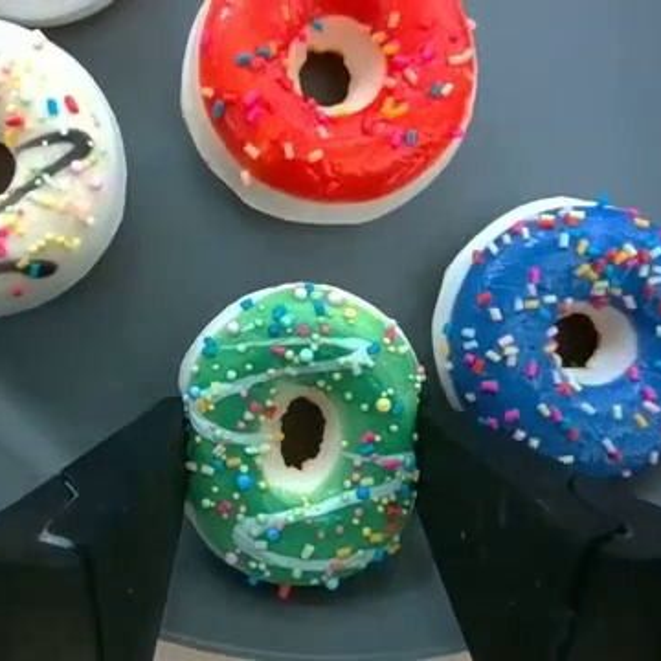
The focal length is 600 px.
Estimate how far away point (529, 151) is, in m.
0.112
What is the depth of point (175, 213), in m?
0.110
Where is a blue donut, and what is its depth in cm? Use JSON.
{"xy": [579, 324], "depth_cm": 10.8}
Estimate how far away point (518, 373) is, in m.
0.097
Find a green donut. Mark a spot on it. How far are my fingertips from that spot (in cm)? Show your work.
Where the fingertips would meet: at (309, 429), depth ≈ 10.9 cm
Green donut: at (302, 355), depth ≈ 9.6 cm
Forward = object depth - fingertip depth = 9.6 - 10.9 = -1.3 cm
Right of the fingertips ≈ -0.2 cm
Down from the fingertips ≈ -1.4 cm
Straight-line distance = sqrt(forward^2 + right^2 + down^2) = sqrt((-1.3)^2 + (-0.2)^2 + (-1.4)^2) = 1.9 cm
